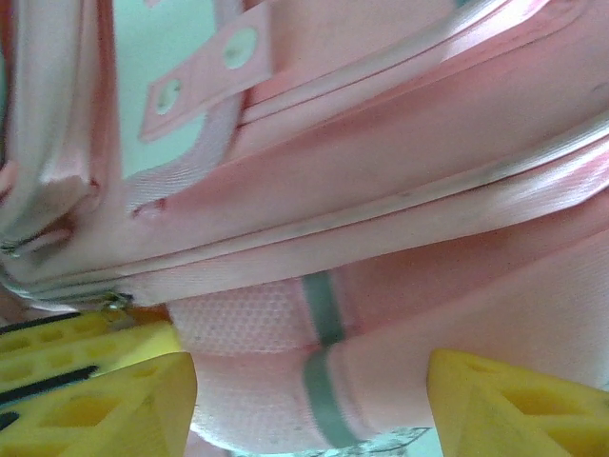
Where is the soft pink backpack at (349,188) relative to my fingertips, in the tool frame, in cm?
1.1 cm to the right, 3.9 cm up and 2.7 cm forward
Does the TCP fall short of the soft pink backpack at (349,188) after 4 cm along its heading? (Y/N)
N
